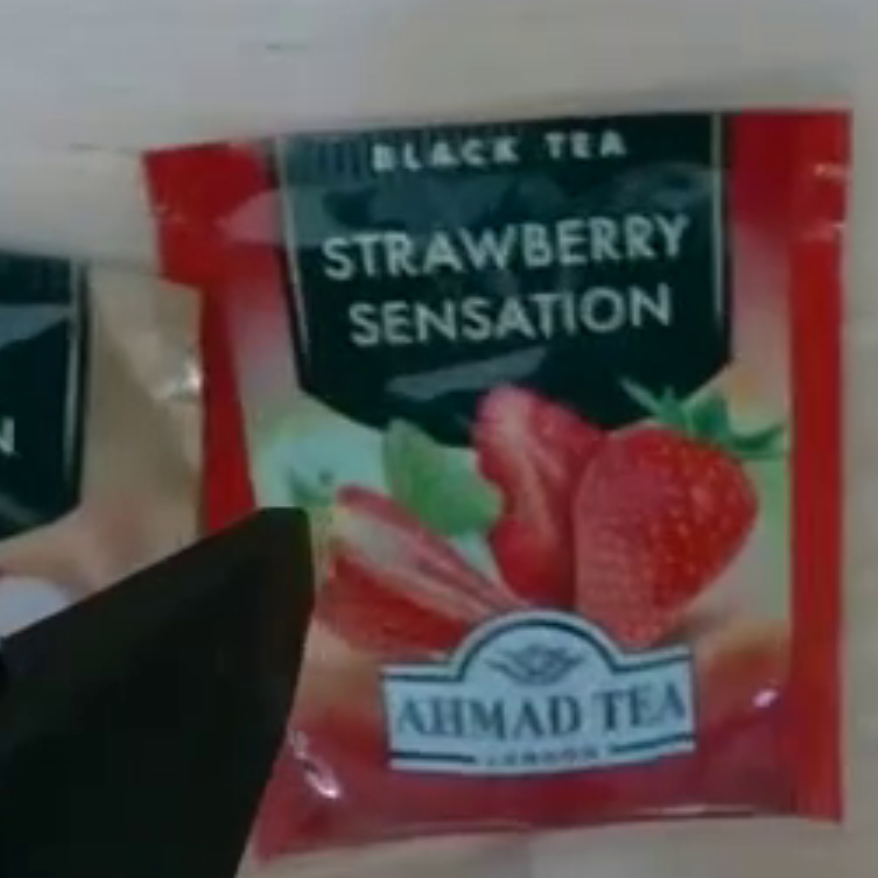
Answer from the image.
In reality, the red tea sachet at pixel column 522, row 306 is 6.4 cm wide.
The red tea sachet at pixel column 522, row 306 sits 11.0 cm from the camera.
